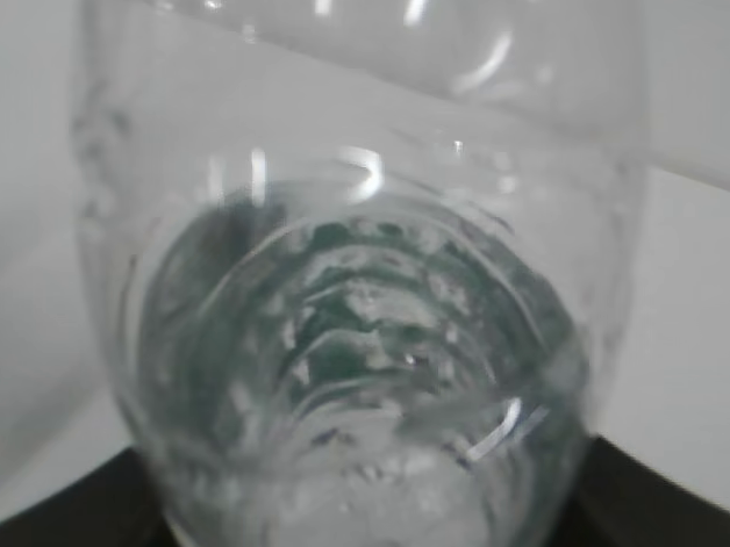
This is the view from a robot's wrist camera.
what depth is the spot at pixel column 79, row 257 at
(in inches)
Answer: It's 13.1 in away.
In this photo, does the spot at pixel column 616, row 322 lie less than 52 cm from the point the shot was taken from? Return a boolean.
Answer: true
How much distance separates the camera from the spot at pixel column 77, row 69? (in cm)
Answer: Approximately 45.7 cm.
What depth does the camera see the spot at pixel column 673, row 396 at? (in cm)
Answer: Estimated at 32.6 cm.
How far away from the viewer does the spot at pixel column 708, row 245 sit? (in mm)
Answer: It's about 429 mm away.
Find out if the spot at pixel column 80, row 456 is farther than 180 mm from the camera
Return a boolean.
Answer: true
